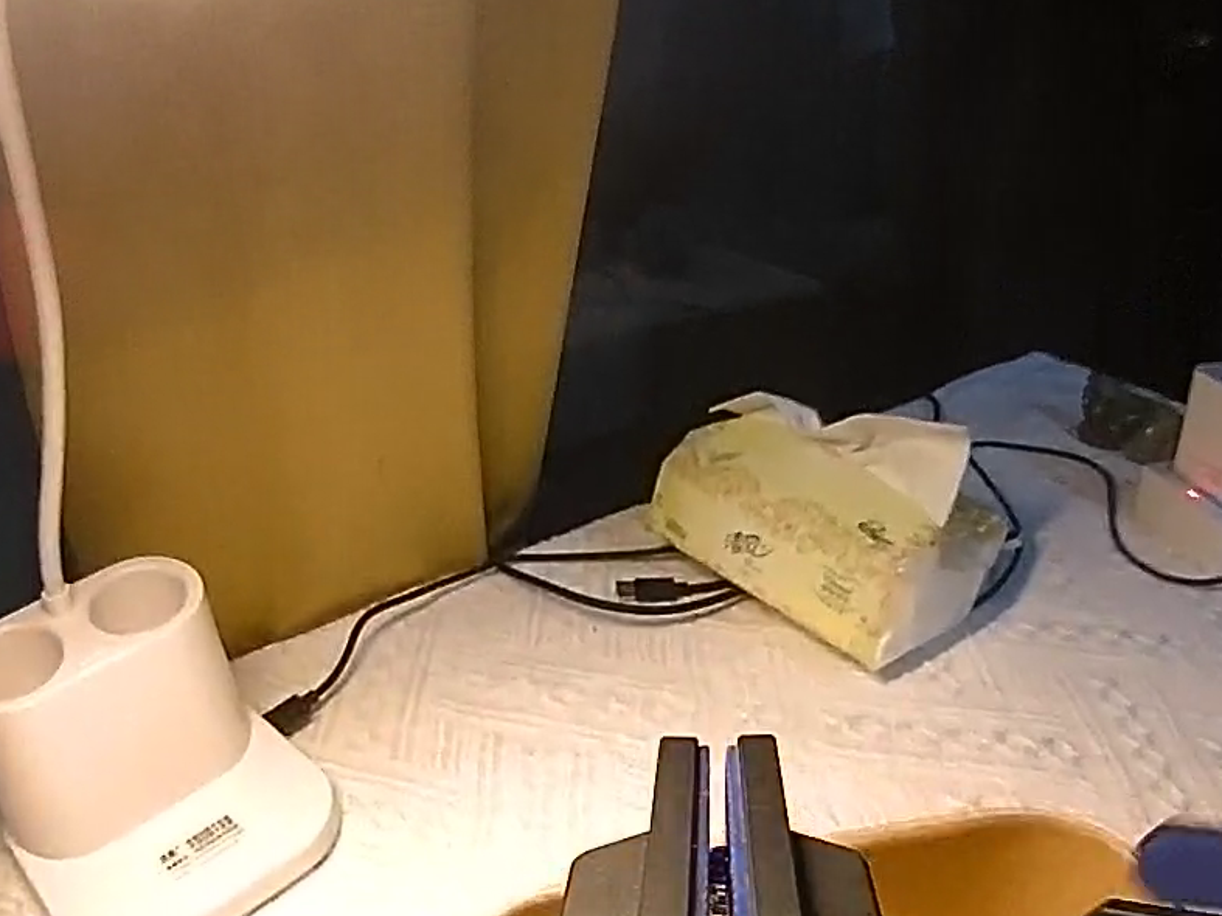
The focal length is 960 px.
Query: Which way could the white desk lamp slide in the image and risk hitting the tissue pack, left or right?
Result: right
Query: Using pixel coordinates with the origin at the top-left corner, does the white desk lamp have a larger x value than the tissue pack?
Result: no
